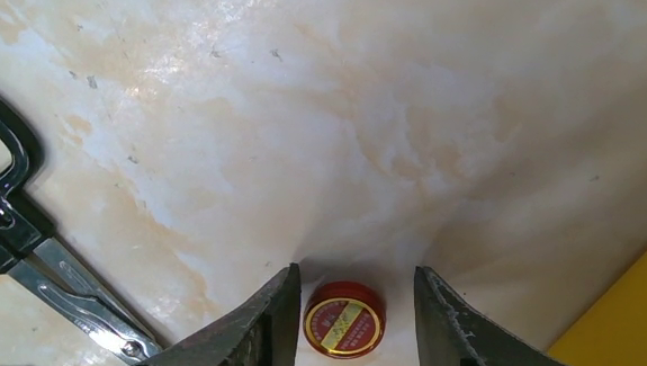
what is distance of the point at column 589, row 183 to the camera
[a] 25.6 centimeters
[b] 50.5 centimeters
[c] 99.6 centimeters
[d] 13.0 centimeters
[d]
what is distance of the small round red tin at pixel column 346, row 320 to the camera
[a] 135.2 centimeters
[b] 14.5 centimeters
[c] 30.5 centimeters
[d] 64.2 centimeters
[b]
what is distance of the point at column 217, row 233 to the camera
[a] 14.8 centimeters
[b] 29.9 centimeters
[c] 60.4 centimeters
[a]
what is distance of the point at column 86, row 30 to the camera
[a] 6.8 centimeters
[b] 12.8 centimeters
[b]
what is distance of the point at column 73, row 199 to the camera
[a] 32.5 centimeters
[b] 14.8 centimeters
[b]
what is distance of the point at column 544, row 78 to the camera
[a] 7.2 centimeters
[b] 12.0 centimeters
[b]
